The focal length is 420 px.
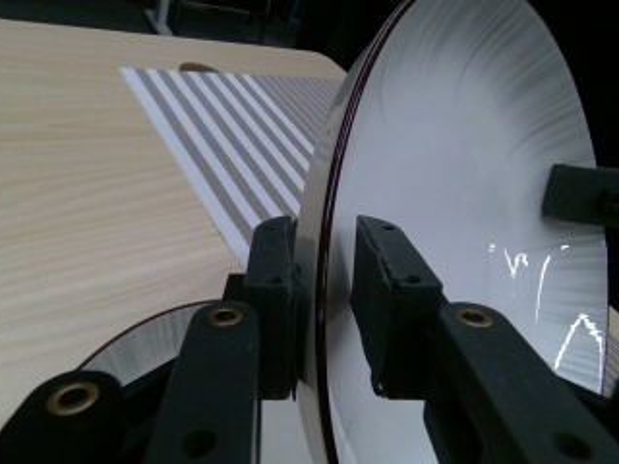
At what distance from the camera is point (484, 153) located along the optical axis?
17.7 cm

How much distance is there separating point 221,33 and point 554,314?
7.473 ft

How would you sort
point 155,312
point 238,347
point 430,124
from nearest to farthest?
1. point 238,347
2. point 430,124
3. point 155,312

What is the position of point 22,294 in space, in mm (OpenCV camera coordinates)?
(-147, 32, 206)

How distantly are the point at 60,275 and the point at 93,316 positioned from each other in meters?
0.032

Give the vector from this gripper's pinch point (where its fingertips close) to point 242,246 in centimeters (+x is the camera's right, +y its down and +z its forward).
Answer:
(-5.1, 0.3, 17.7)

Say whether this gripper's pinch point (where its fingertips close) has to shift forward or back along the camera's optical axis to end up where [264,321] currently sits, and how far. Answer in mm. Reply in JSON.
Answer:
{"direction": "back", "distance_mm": 37}

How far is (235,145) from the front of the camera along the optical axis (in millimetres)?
373

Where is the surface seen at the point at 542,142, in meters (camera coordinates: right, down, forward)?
(0.101, -0.039, 0.187)

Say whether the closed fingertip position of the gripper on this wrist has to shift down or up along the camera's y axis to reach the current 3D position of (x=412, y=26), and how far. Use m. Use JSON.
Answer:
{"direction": "up", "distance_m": 0.063}

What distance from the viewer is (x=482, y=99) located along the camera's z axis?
166mm

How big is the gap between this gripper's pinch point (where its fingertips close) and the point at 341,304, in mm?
13

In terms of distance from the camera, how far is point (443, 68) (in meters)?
0.143

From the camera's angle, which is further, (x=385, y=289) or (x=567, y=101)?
(x=567, y=101)

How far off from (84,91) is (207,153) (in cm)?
11.7

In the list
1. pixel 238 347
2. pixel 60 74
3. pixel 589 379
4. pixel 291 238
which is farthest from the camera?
pixel 60 74

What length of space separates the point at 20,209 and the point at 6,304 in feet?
0.221

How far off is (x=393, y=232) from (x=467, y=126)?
93 mm

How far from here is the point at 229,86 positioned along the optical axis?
44.9 cm

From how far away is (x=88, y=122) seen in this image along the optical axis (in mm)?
318

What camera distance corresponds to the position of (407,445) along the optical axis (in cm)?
12.1

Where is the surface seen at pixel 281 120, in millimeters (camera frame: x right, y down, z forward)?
(-30, -116, 439)

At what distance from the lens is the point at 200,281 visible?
10.08 inches

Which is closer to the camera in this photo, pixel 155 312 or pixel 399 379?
pixel 399 379

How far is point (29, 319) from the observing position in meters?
0.199

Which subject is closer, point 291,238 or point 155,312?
point 291,238
